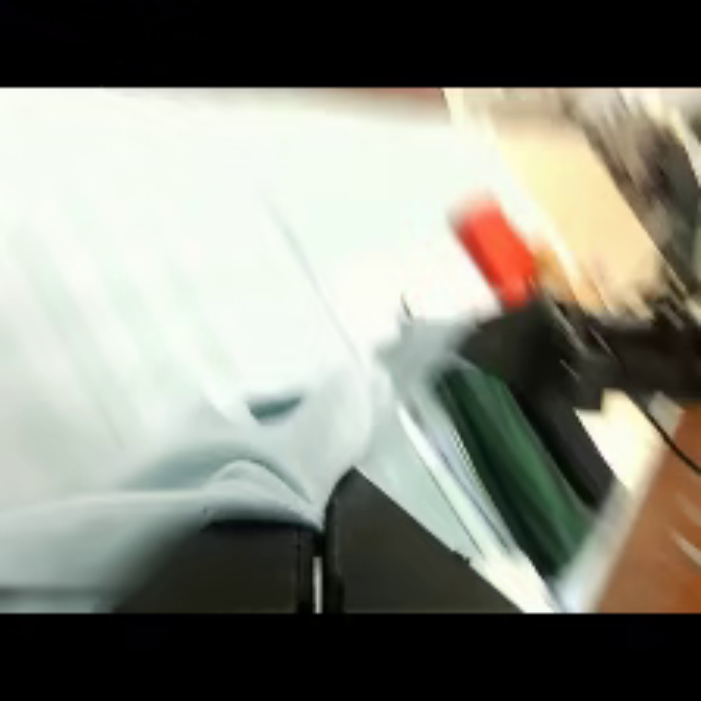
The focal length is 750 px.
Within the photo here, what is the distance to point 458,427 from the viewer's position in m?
1.04

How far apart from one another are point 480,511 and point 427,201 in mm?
602

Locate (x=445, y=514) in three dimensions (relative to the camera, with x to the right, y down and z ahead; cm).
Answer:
(14.5, 18.5, 91.5)

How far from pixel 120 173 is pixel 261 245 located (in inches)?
7.76

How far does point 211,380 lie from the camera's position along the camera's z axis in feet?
2.43

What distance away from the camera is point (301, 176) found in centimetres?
104.7

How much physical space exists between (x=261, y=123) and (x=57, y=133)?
1.217 ft

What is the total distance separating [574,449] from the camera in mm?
1208

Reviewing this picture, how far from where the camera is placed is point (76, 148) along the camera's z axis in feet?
2.38

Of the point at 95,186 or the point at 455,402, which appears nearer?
the point at 95,186

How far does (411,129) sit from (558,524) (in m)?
0.79

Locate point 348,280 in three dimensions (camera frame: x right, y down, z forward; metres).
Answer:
(0.030, -0.112, 1.014)

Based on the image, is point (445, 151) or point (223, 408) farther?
point (445, 151)

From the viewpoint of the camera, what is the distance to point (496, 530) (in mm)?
976

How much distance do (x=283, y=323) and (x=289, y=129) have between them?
360 mm

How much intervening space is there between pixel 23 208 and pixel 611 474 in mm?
1022

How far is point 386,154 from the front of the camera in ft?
4.25

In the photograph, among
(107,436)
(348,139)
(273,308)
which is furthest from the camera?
(348,139)

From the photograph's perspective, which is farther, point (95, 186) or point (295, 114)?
point (295, 114)

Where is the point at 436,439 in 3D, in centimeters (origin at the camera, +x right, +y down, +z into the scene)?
(14.3, 10.0, 98.1)

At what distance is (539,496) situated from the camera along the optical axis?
107.4cm

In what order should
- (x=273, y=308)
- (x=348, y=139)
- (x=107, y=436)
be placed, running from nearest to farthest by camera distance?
(x=107, y=436) → (x=273, y=308) → (x=348, y=139)

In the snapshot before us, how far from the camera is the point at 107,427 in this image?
2.062 ft
